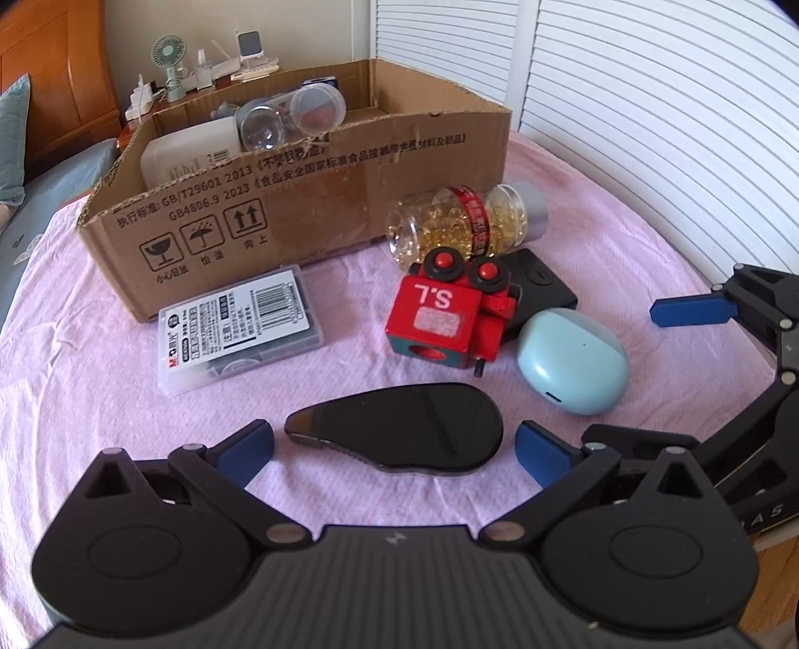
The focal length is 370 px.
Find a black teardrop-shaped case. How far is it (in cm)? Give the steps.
Location: (442, 429)
Opposite edges: (284, 428), (502, 428)
Size in pixels = 502 − 284 = 218 px
True size ≈ 8.8 cm
Distance = focal length × true size / size in pixels = 370 × 8.8 / 218 = 14.9 cm
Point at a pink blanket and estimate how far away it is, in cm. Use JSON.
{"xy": [79, 391], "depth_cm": 16.0}
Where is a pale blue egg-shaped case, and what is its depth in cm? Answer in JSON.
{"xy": [573, 359], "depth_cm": 15.2}
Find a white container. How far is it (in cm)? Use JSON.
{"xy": [179, 154], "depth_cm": 23.2}
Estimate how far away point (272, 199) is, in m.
0.173
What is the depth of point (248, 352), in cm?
16.7
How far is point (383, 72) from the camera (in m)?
0.321
